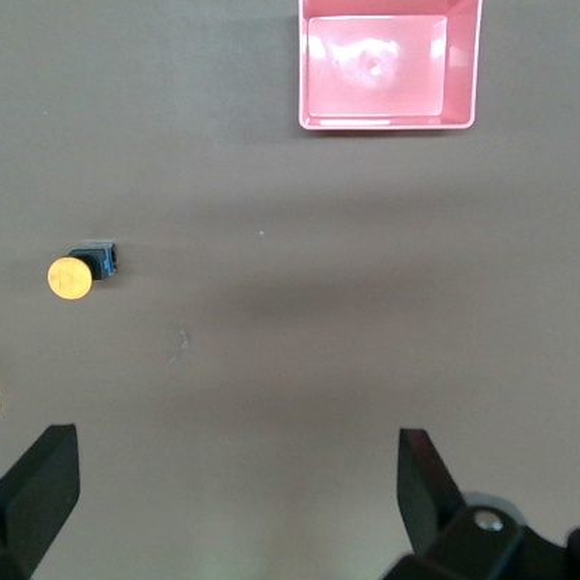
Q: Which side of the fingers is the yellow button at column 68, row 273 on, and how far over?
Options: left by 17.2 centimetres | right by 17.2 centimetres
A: left by 17.2 centimetres
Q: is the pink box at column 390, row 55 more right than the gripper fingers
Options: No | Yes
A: Yes
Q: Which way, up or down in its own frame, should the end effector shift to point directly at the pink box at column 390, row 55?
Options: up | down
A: up
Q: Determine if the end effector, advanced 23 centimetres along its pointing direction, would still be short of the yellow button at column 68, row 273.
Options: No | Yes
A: Yes
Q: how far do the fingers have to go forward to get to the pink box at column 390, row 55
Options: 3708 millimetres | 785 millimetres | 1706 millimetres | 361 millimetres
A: 361 millimetres
